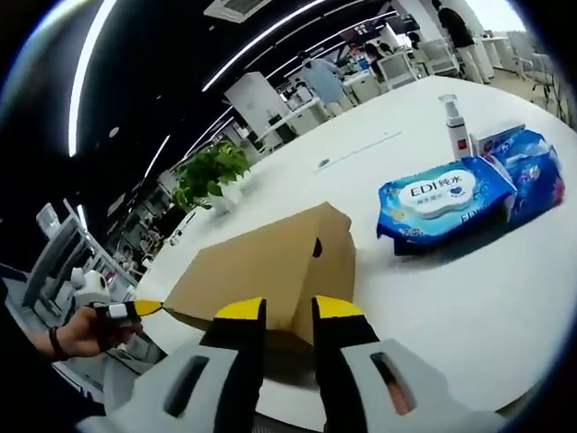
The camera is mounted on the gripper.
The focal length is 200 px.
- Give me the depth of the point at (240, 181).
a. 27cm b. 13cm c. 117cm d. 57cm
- c
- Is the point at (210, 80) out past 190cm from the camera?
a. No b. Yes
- b
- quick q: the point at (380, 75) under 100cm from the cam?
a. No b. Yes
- a
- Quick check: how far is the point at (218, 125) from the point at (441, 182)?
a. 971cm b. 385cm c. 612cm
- c
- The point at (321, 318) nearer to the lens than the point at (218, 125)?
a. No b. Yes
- b
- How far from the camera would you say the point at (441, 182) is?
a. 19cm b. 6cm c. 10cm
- a
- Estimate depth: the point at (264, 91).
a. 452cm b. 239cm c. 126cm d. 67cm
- a
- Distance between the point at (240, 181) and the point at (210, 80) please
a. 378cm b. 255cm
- a
